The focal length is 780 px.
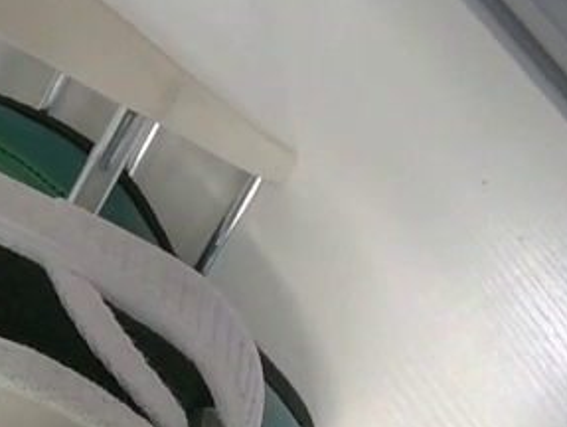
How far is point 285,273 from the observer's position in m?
0.39

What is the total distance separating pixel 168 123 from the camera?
0.22 meters

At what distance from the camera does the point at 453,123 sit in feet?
1.26

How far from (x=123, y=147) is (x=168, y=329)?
99 mm

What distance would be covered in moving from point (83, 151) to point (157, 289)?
0.810 feet

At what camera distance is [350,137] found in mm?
392

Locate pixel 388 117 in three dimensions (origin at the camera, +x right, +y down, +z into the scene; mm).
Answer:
(49, -45, 390)

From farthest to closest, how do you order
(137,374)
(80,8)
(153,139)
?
(153,139) > (80,8) > (137,374)

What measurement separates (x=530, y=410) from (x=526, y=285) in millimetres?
58

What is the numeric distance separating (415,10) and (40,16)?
0.28m

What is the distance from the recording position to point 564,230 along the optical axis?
1.220 ft

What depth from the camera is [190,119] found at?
0.24 metres

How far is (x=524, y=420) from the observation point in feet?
1.21

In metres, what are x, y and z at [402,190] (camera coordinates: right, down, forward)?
(0.056, -0.010, 0.386)

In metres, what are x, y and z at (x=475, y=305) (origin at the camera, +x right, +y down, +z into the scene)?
(0.090, 0.044, 0.376)

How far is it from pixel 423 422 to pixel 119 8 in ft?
0.86

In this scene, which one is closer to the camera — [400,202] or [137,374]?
[137,374]

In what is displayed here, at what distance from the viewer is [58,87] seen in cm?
40.1

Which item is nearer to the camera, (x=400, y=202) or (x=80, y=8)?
(x=80, y=8)

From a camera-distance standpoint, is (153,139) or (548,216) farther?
(153,139)

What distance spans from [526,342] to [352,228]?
0.320 feet

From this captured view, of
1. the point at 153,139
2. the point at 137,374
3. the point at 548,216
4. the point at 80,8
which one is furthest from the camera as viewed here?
the point at 153,139

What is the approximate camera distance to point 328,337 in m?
0.39
